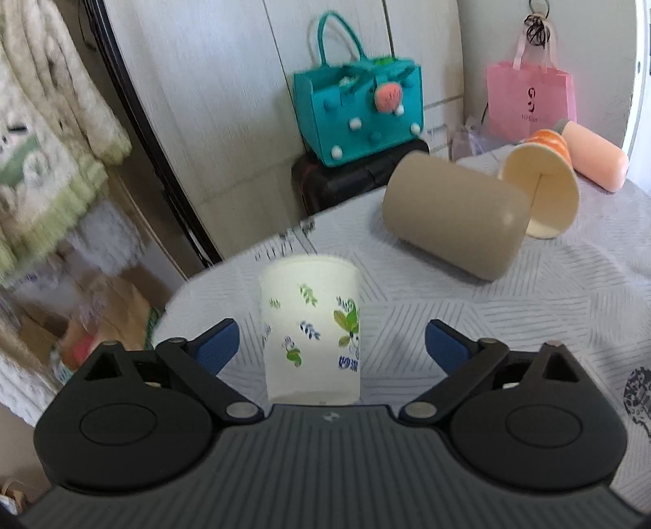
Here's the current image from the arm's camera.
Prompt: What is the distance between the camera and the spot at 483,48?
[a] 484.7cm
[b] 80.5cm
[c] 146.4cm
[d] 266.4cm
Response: b

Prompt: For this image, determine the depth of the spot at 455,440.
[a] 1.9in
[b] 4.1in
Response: a

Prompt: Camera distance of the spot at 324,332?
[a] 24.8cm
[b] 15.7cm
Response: b

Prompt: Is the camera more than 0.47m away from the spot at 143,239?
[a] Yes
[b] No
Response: a

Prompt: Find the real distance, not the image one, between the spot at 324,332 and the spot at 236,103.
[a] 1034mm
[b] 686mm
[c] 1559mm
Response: b

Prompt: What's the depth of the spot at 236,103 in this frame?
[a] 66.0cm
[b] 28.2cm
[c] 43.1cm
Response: a

